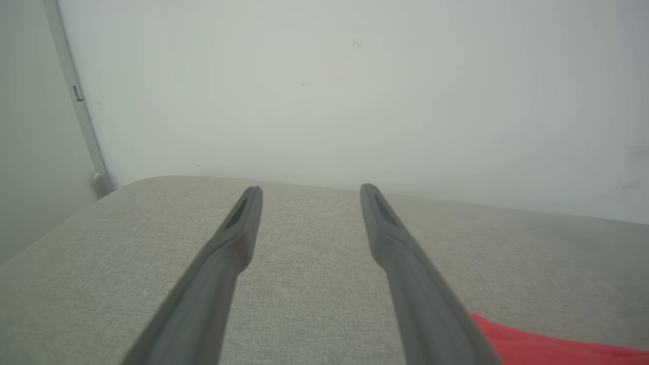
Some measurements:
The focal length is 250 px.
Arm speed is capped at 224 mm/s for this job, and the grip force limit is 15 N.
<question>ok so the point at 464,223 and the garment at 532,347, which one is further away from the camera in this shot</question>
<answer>The point at 464,223, I'd say.</answer>
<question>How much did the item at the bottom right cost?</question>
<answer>The photo can't show what that item cost.</answer>
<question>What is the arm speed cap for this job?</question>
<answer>The arm speed is capped at 224 mm/s.</answer>
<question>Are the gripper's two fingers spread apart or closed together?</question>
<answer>Spread apart</answer>
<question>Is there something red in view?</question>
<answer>Yes, at the bottom right</answer>
